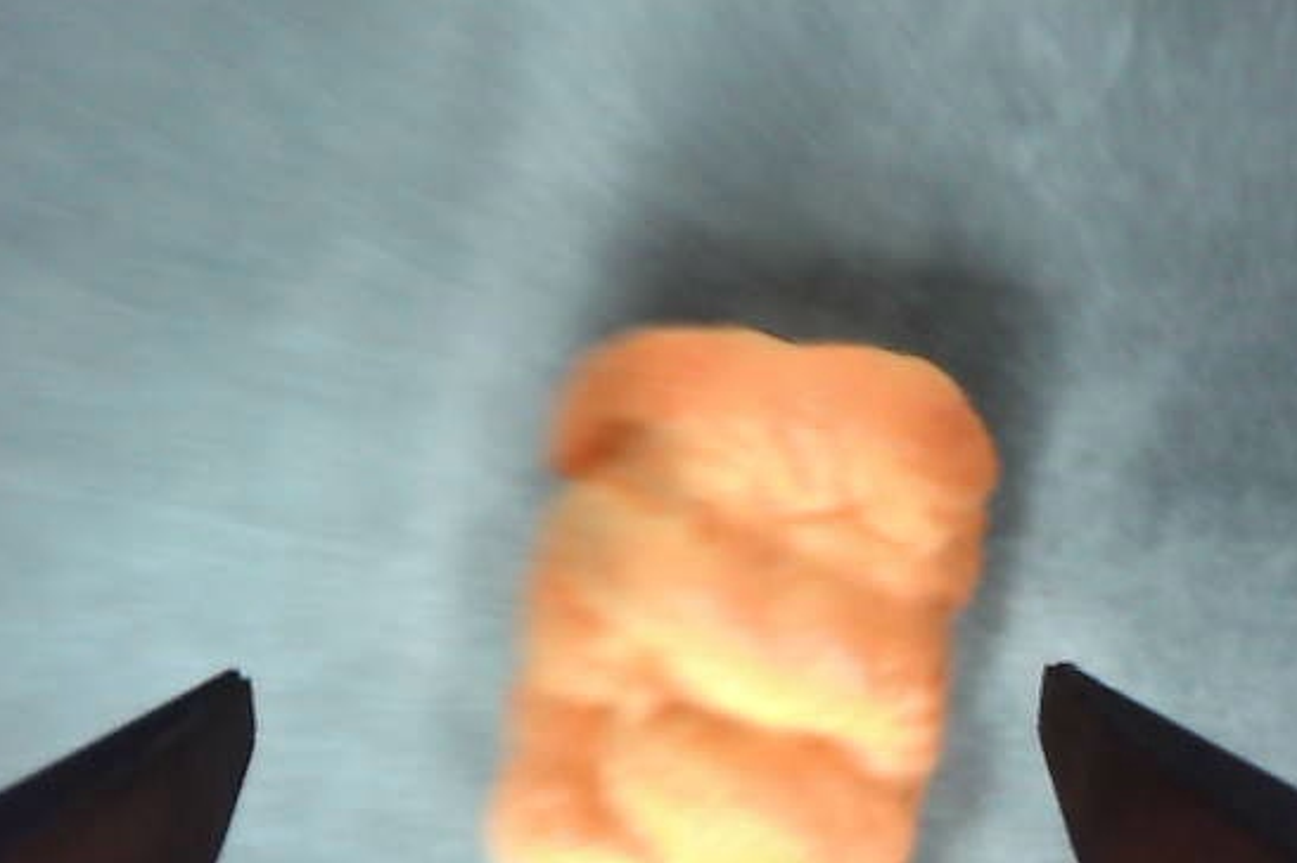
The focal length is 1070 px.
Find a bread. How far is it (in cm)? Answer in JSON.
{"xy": [733, 674], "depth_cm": 12.3}
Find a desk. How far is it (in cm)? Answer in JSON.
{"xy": [155, 235], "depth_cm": 18.4}
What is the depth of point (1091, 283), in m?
0.149
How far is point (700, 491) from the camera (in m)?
0.126
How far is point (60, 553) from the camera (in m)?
0.195
